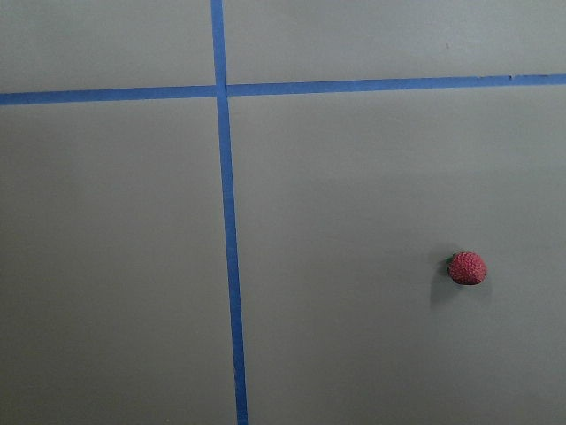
Where along the depth axis is the strawberry at (466, 267), counting from the camera? Answer in m.
It's 0.358 meters away.
Tell me how far into the scene point (442, 299) sits, measured from the camera. Answer in m.
Point (442, 299) sits about 0.385 meters away.
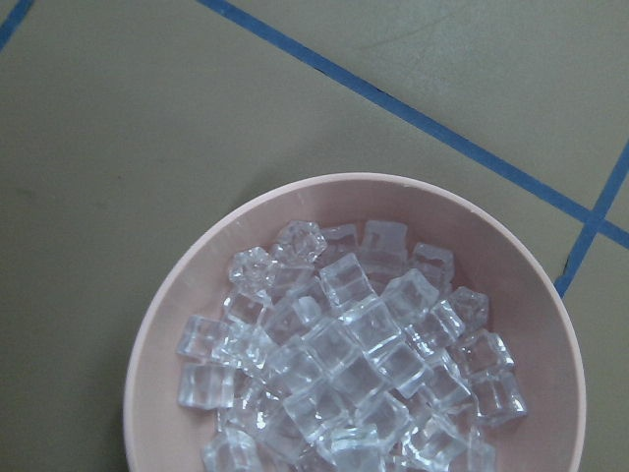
Where along the depth axis is the pink bowl at (197, 285), counting from the camera? Answer in m.
It's 0.224 meters away.
Tell me how far into the scene point (288, 355) sits, measured from the camera. Answer in m.
Point (288, 355) sits about 0.237 meters away.
